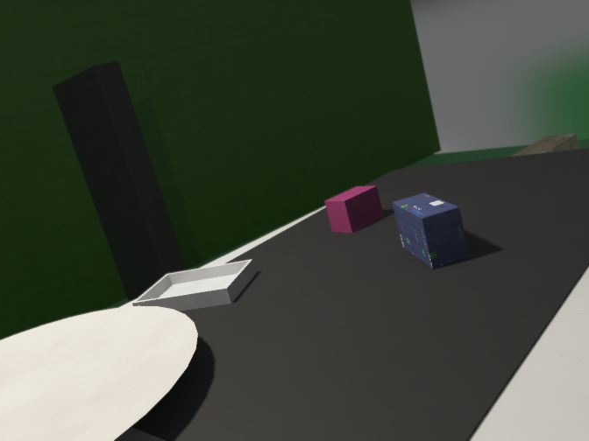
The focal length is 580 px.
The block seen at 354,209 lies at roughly 587 millimetres from the camera.
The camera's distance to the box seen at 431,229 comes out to 430 millimetres.
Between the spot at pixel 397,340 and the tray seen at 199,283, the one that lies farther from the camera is the tray seen at 199,283.
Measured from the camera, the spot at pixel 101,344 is 444 millimetres away.
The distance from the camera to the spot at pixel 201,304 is 488 millimetres.
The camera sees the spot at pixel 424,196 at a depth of 483 millimetres.
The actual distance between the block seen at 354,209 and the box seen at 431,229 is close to 163 millimetres.
